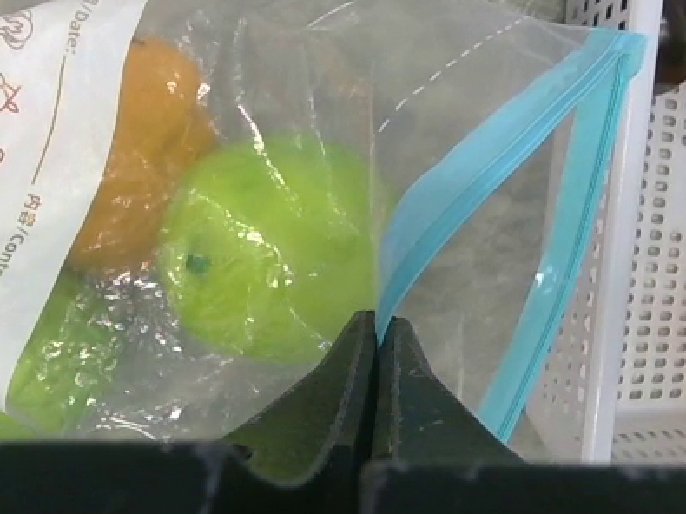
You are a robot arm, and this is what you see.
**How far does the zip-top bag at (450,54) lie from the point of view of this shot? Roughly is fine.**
Its depth is about 330 mm.

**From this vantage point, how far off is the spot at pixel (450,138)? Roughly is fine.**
About 332 mm.

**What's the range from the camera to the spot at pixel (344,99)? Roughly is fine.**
Estimated at 314 mm.

